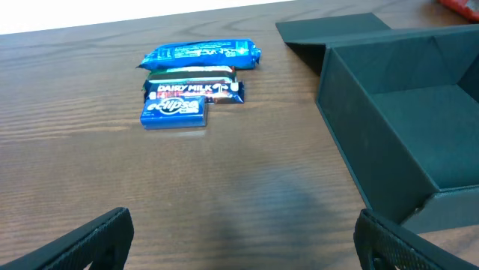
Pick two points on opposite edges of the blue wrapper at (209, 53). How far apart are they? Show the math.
Physical size ≈ 16.8 cm
Opposite edges: (147, 55), (259, 53)
Apparent size = √((259 - 147)² + (55 - 53)²) = 112 px
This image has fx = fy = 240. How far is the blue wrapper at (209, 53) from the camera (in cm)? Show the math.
Depth = focal length × physical size / apparent size = 240 × 16.8 / 112 = 36.0 cm
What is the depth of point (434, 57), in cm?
29.4
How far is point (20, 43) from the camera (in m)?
0.492
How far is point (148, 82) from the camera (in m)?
0.348
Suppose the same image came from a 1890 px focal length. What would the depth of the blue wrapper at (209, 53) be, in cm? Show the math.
Depth = focal length × physical size / apparent size = 1890 × 16.8 / 112 = 283.5 cm
